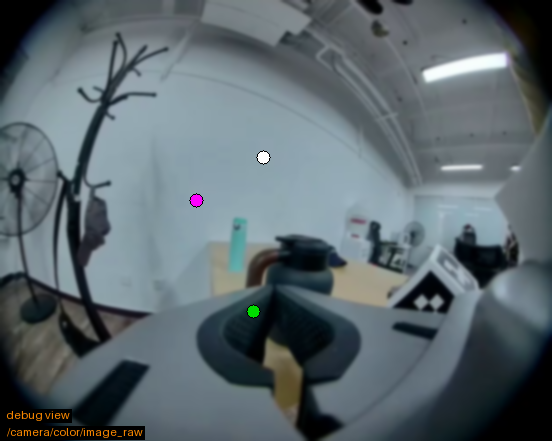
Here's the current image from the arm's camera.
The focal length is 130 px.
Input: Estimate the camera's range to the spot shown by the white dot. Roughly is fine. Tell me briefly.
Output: Roughly 118 centimetres.
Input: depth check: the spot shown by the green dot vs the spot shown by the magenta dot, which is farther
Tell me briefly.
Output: The spot shown by the magenta dot sits farther back.
